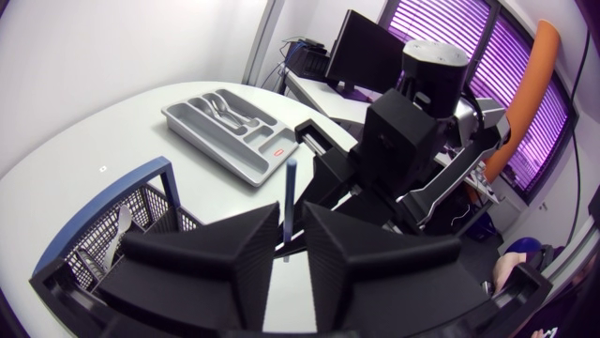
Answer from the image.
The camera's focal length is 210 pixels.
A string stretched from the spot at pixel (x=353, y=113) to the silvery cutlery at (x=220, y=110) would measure 31.0in.
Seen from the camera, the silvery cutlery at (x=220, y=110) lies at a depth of 26.9in.
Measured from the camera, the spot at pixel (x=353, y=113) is 46.5in away.
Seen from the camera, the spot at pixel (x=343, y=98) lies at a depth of 52.8in.
